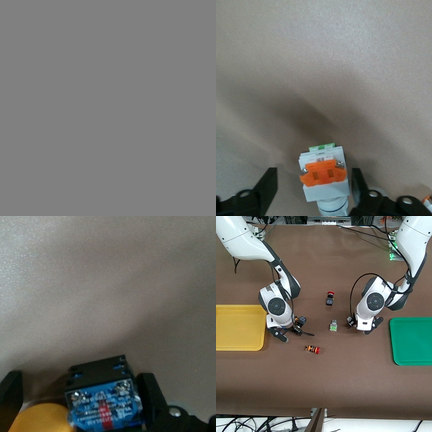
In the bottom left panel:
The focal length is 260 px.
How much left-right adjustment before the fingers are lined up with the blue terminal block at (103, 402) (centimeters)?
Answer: 1.1 cm to the right.
